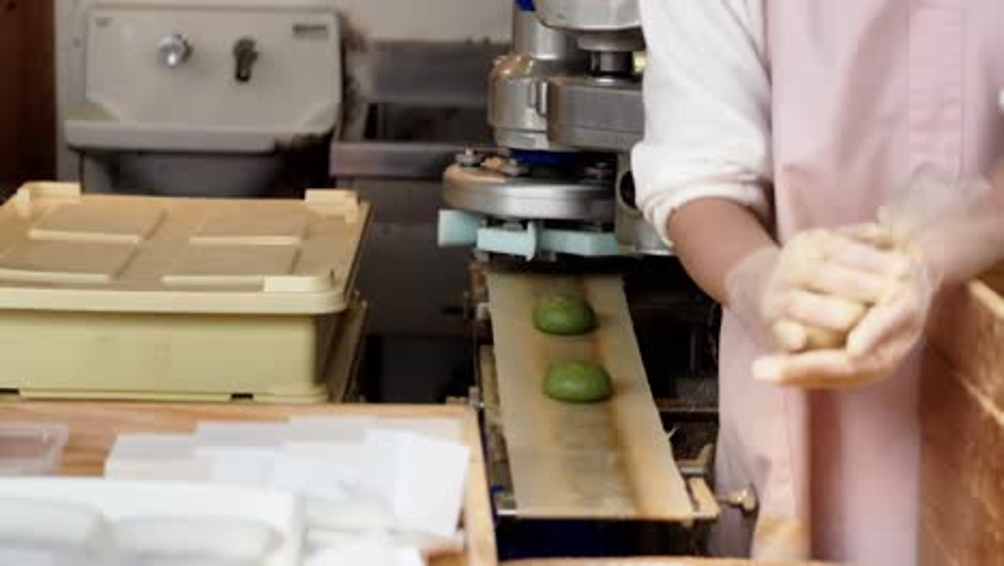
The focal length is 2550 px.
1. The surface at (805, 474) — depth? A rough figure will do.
1.9 m
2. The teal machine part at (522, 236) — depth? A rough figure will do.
2.4 m
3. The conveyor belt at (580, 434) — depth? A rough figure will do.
2.1 m
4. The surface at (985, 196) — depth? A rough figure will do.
1.7 m
